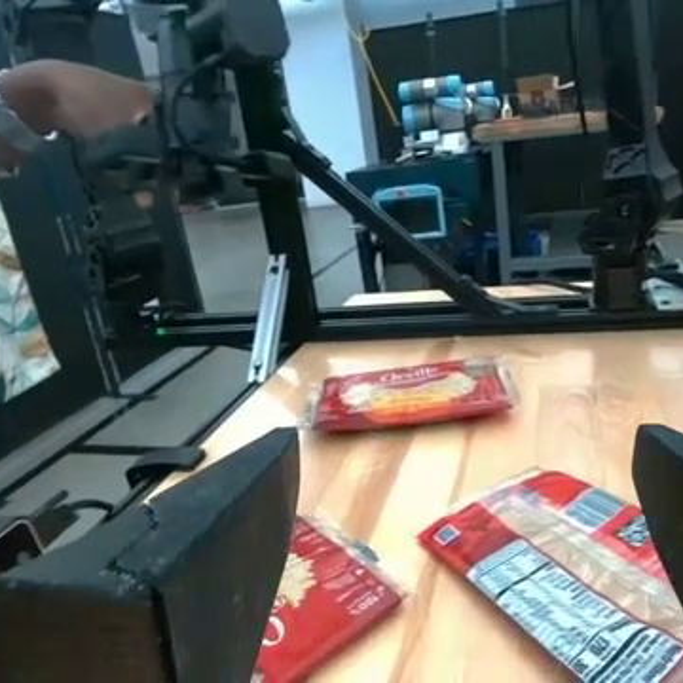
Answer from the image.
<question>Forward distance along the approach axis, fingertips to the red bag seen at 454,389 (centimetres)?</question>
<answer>Something like 36.7 cm.</answer>
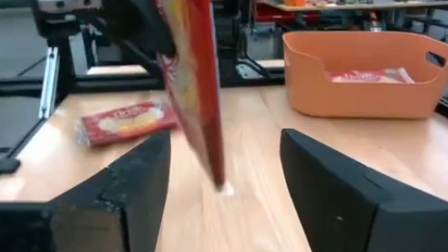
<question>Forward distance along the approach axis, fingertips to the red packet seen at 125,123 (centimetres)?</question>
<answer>Something like 34.5 cm.</answer>
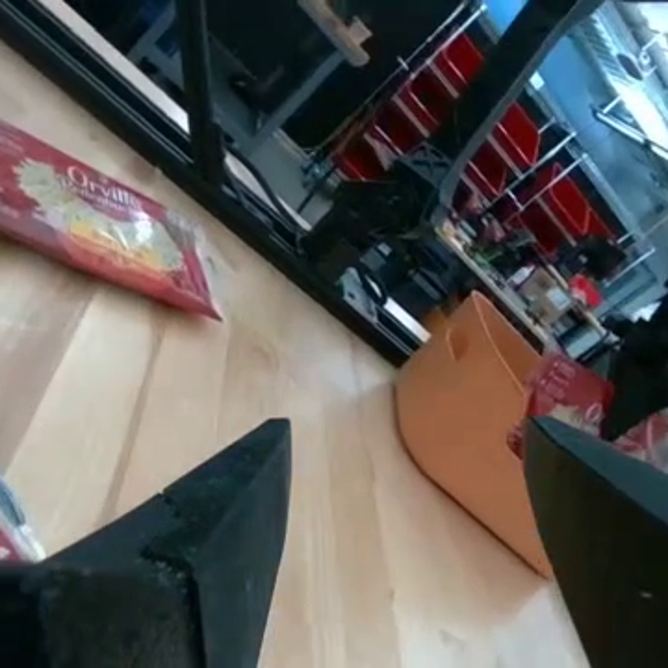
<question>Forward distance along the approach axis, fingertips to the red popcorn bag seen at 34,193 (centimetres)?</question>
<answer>Something like 22.7 cm.</answer>
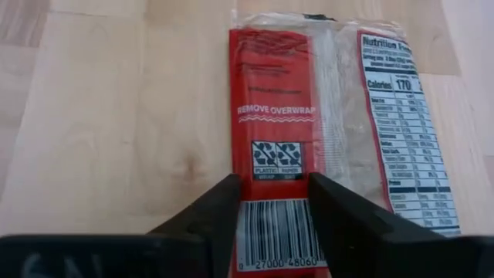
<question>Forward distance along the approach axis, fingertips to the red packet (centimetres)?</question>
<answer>Something like 0.6 cm.</answer>
